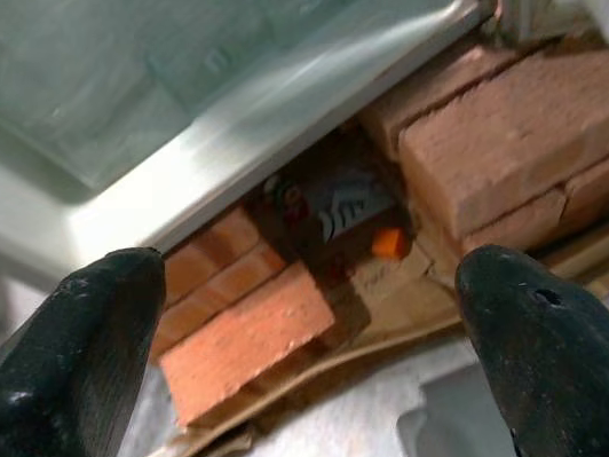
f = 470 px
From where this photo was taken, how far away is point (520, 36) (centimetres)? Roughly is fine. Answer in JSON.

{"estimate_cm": 36}

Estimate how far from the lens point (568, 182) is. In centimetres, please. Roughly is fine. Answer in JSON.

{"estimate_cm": 41}

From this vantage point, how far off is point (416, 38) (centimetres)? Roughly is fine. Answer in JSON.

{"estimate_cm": 39}

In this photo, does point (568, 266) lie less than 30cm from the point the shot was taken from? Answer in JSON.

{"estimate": false}

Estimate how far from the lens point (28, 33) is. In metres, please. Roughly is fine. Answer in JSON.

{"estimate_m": 0.33}

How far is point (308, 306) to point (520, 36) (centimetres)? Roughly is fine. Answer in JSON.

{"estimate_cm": 32}

